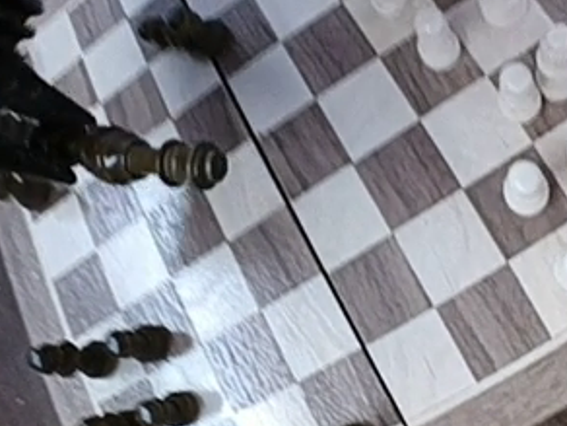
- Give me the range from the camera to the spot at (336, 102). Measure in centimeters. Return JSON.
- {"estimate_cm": 25.1}
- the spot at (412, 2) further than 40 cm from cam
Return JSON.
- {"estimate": false}
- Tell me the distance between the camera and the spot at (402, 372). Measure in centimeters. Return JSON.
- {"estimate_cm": 22.5}
